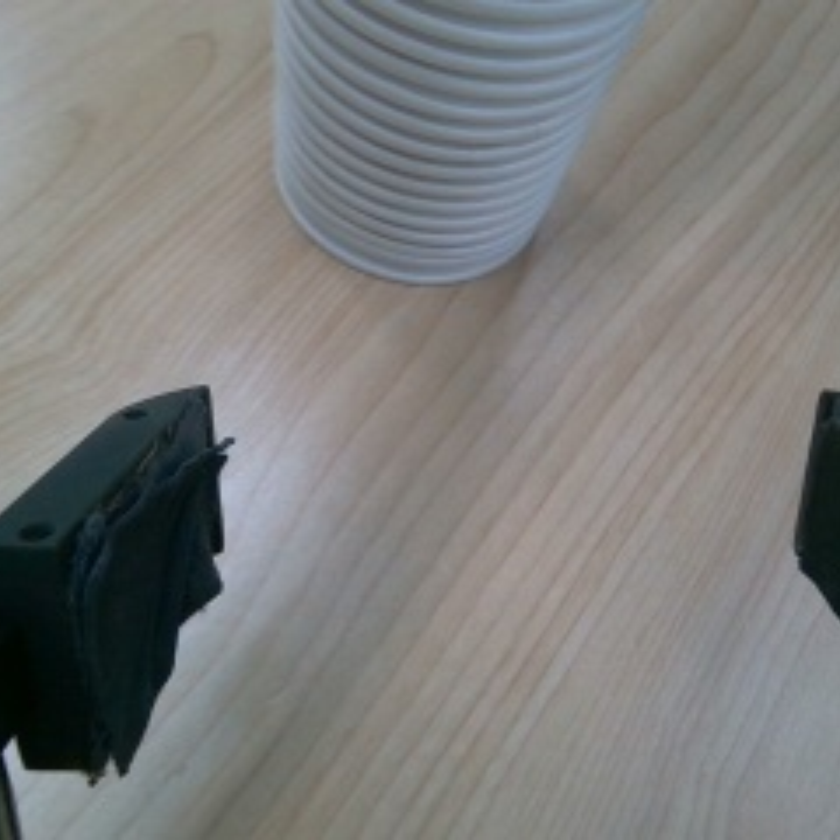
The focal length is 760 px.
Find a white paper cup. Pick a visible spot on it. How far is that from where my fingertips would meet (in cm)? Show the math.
Where the fingertips would meet: pixel (498, 470), depth ≈ 11.4 cm
White paper cup: pixel (435, 96), depth ≈ 13.6 cm
Forward = object depth - fingertip depth = 13.6 - 11.4 = 2.2 cm
Right of the fingertips ≈ -0.9 cm
Down from the fingertips ≈ -6.6 cm
Distance = √(forward² + right² + down²) = √(2.2² + (-0.9)² + (-6.6)²) = 7.0 cm
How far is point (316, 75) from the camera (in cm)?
14.5
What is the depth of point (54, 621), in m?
0.07
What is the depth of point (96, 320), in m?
0.17
